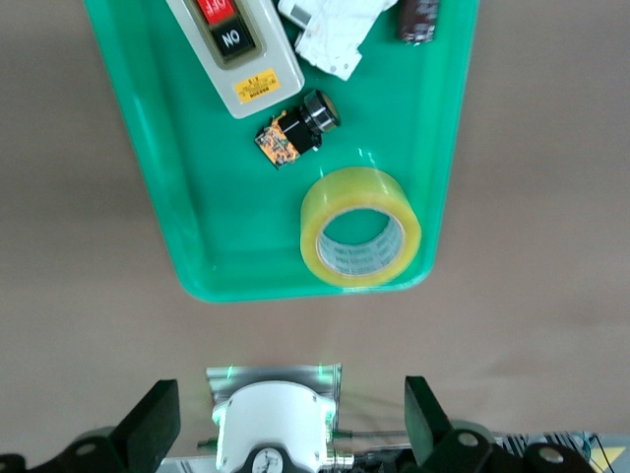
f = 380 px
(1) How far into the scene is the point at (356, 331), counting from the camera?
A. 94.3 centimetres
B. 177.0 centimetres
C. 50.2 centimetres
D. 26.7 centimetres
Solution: C.
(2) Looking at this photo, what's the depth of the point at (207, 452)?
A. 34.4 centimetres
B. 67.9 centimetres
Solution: B.
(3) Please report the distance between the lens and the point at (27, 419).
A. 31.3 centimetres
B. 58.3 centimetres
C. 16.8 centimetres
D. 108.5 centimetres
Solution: B.
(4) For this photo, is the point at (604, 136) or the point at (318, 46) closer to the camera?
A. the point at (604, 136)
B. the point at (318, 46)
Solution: B.
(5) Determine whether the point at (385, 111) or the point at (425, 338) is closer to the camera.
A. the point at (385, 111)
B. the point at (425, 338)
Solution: A.
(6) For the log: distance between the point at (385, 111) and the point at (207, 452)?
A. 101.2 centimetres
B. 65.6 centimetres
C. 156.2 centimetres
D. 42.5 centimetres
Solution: B.
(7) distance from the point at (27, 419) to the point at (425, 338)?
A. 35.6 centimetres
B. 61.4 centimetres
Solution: B.
